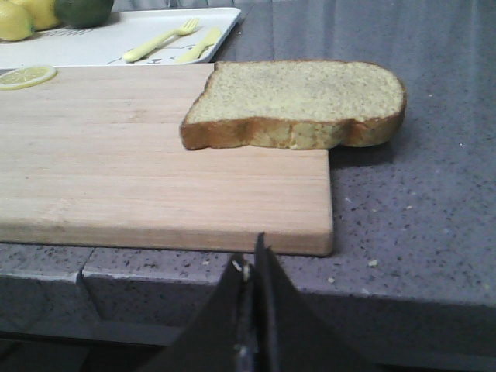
How far forward until the jaws are level with the bread? Reply in plain English.
The gripper's remaining advance to be level with the bread is 158mm.
Measure the sideways offset of the bread from the jaws. Reply in plain English.
Taken left-right from the claw, the bread is located 31mm right.
Identify whether the end effector should move up or down in the wrist image to point at the bread. Reply in plain English.
To point right at the bread, the image-frame shift for the gripper is up.
